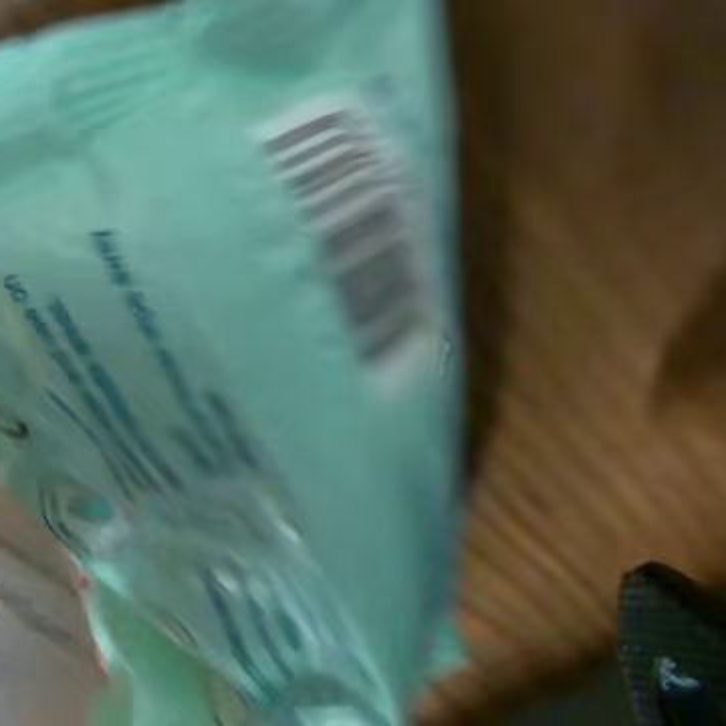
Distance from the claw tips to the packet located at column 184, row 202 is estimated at 6.1cm.
